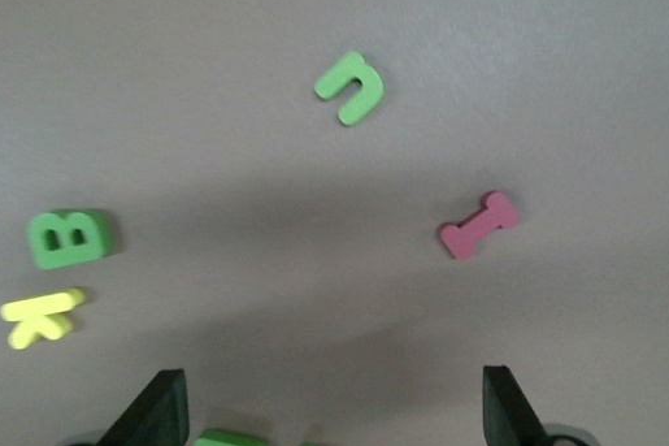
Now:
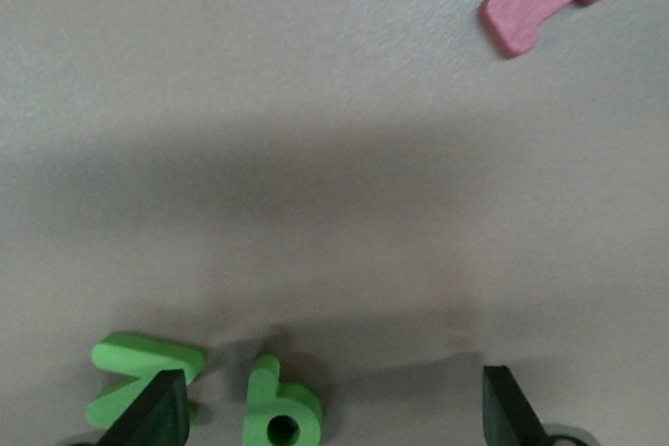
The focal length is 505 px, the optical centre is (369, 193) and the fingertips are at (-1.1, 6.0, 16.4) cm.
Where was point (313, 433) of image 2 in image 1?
out of view
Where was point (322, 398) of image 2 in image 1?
out of view
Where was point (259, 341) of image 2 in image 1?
[302, 434]
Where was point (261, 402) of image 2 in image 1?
out of view
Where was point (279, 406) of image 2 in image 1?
out of view
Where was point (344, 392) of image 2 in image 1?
out of view
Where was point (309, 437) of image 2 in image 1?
out of view
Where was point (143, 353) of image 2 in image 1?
[225, 443]
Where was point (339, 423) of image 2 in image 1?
out of view
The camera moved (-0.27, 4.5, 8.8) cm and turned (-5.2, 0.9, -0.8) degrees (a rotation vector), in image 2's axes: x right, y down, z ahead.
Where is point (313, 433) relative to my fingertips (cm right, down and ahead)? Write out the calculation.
Match in image 1: out of view, so can't triangulate
Depth by eye ≈ 15.4 cm
Right of the camera = (x - centre x) · depth / focal length = (313 - 369) · 15.4 / 505 = -1.7 cm
Down from the camera = (y - centre y) · depth / focal length = (433 - 193) · 15.4 / 505 = 7.3 cm
From the fingertips = (right, down, depth) - fingertips = (-1.7, 7.3, 15.4) - (-1.1, 6.0, 16.4) = (-0.6, 1.3, -1.0) cm
Between the fingers? maybe
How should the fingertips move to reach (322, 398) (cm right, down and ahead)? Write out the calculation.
Match in image 1: out of view, so can't triangulate
Depth by eye ≈ 15.9 cm
Right of the camera = (x - centre x) · depth / focal length = (322 - 369) · 15.9 / 505 = -1.5 cm
Down from the camera = (y - centre y) · depth / focal length = (398 - 193) · 15.9 / 505 = 6.5 cm
From the fingertips = (right, down, depth) - fingertips = (-1.5, 6.5, 15.9) - (-1.1, 6.0, 16.4) = (-0.4, 0.5, -0.5) cm
Between the fingers? yes
